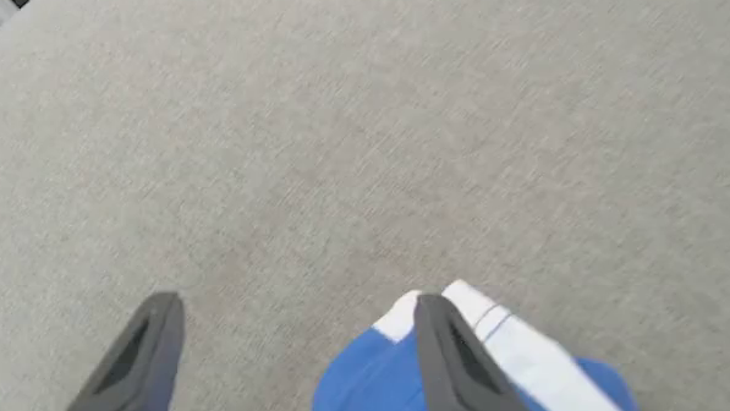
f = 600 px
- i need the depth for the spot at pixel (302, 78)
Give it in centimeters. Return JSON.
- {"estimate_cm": 33.0}
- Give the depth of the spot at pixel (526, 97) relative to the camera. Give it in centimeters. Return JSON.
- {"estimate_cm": 28.7}
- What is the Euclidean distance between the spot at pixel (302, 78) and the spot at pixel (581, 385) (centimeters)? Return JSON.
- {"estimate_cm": 22.3}
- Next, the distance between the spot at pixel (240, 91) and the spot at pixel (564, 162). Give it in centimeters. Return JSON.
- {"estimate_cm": 17.7}
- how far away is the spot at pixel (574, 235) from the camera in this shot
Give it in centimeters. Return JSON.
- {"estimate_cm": 24.2}
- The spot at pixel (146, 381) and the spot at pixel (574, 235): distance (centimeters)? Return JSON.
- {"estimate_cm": 19.3}
